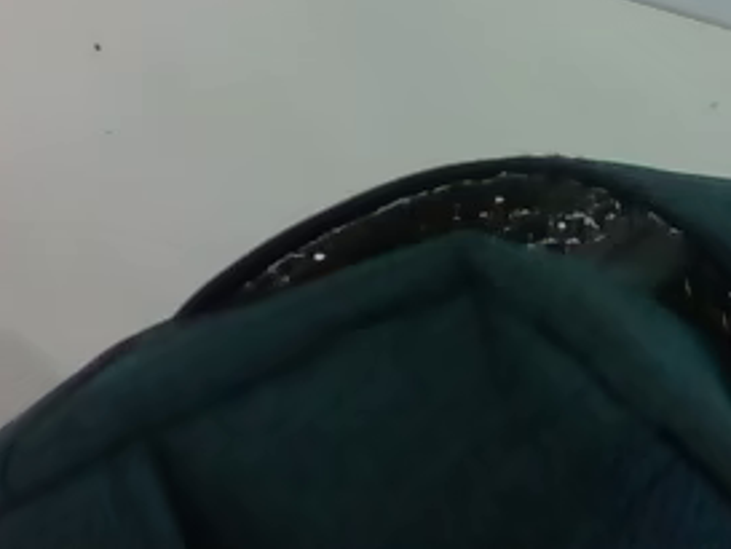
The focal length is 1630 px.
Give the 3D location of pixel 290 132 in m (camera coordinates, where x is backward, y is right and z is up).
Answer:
(-0.469, -0.022, 0.041)

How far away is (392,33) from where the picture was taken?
1.730ft

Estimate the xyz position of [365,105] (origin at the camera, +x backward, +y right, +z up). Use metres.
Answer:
(-0.499, 0.000, 0.052)

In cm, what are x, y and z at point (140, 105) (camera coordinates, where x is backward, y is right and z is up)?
(-43.5, -5.9, 4.5)

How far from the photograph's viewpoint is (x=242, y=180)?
0.445 metres

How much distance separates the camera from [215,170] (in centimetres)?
44.1

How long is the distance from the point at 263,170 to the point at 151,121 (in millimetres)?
36

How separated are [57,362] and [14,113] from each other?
0.068 meters

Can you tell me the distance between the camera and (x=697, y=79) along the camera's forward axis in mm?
652

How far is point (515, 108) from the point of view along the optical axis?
554 mm

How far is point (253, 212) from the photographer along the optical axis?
442 millimetres

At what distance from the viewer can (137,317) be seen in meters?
0.397

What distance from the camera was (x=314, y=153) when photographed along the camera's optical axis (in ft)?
1.548

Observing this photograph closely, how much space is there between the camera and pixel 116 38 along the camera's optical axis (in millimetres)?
441
